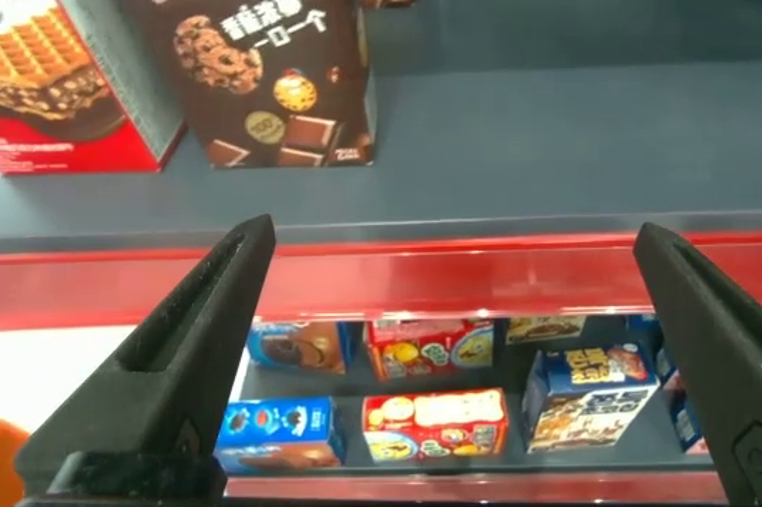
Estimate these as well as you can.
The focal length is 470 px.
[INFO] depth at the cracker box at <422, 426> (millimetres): 451
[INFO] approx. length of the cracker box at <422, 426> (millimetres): 140
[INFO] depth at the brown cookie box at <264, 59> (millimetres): 194
